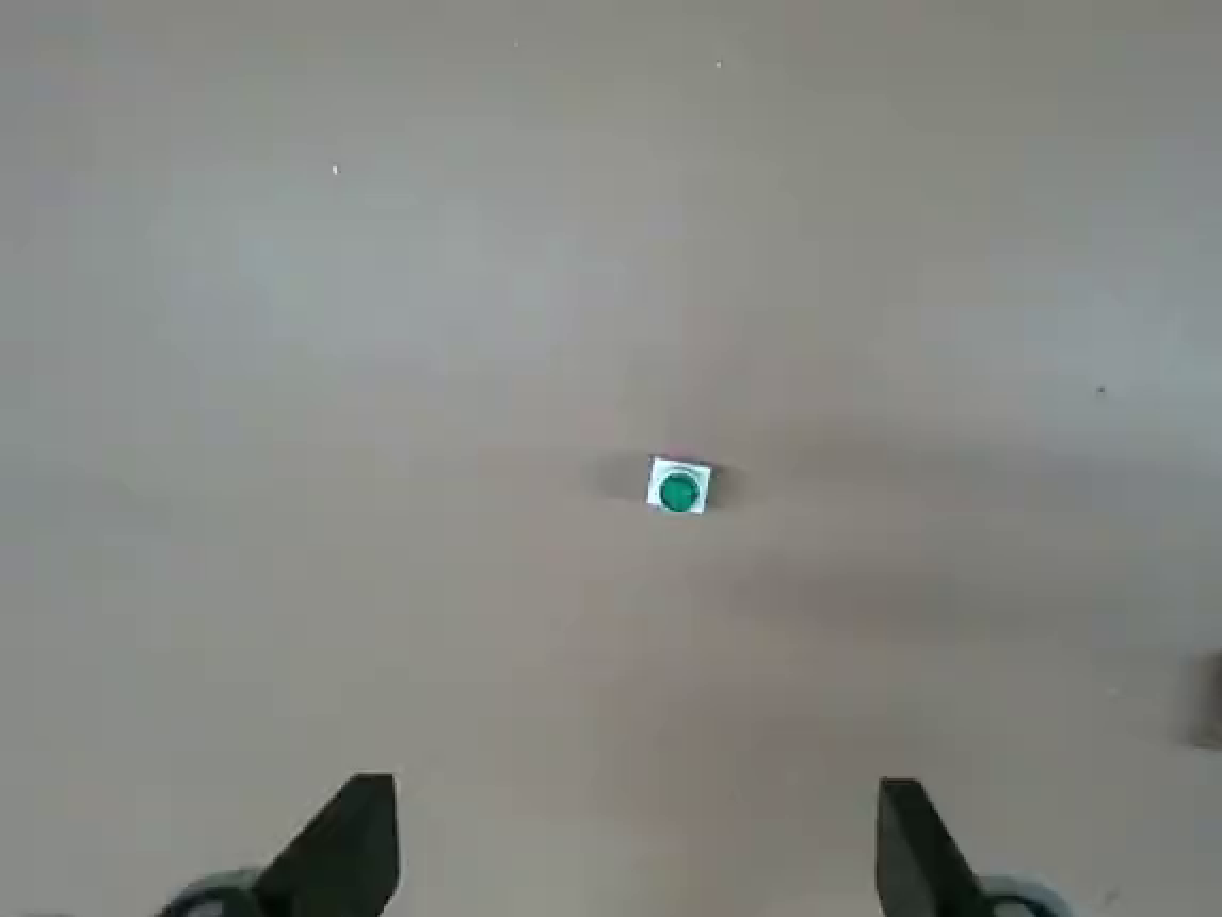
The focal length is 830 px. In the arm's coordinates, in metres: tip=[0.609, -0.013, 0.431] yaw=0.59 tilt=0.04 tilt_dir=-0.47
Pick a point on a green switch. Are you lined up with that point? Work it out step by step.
Green switch: pixel (677, 491)
Spot straight below the gripper: (669, 512)
Error right in the picture ~ 0.004 m
Error up in the picture ~ 0.012 m
Picture right, in the arm's axes = (cos(yaw), sin(yaw)) = (cos(0.59), sin(0.59)) = (0.831, 0.556)
Picture up, in the arm's axes = (-sin(yaw), cos(yaw)) = (-0.556, 0.831)
Move = error right * picture right + error up * picture up = 0.004 * (0.831, 0.556) + 0.012 * (-0.556, 0.831) = (-0.003, 0.012) m
Goal = tip + move = (0.609, -0.013) + (-0.003, 0.012) = (0.606, -0.001) m
Distance to move = sqrt((-0.003)**2 + 0.012**2) = 0.012 m
Lined up (within 0.02 m)? 0.012 < 0.02, so yes
